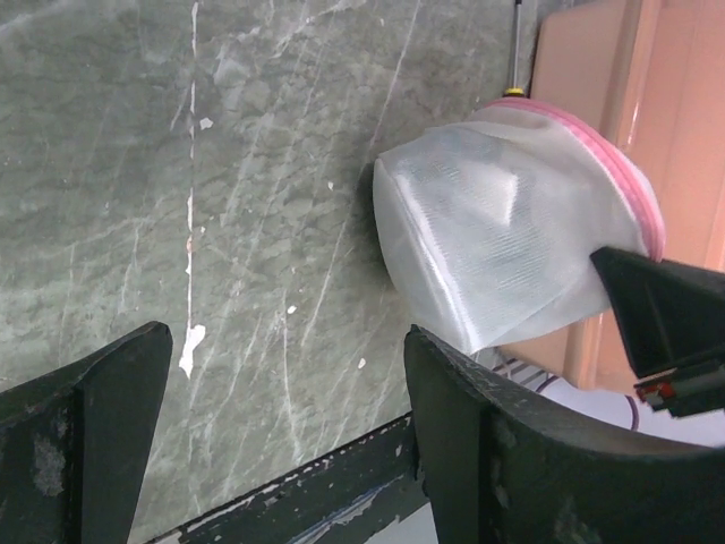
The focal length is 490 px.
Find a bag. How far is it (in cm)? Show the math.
Pixel: (509, 193)
Opposite edges: (470, 116), (561, 326)
Size in pixels = √((561 − 470)² + (326 − 116)²) = 229 px
Physical size ≈ 14.9 cm
Depth = focal length × physical size / size in pixels = 490 × 14.9 / 229 = 31.9 cm
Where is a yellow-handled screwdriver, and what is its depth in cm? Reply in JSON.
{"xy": [515, 50], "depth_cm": 52.1}
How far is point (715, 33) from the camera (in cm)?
43.2
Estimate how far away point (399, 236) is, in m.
0.325
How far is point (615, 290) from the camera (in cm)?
28.9
